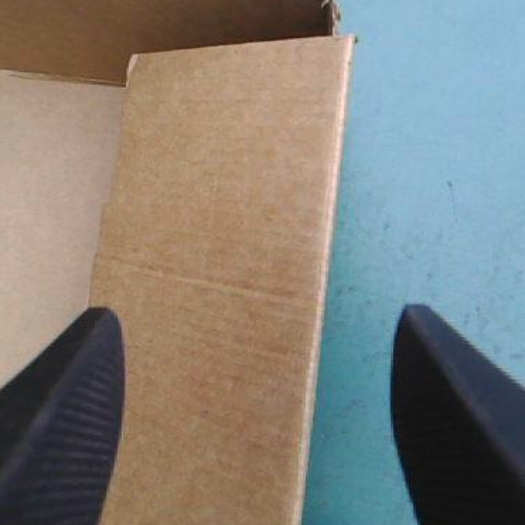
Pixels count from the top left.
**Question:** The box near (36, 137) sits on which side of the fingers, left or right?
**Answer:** left

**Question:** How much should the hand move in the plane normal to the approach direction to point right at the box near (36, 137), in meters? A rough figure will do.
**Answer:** left by 0.11, then down by 0.03

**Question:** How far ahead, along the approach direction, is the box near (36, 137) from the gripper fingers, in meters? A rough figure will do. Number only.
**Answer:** 0.23

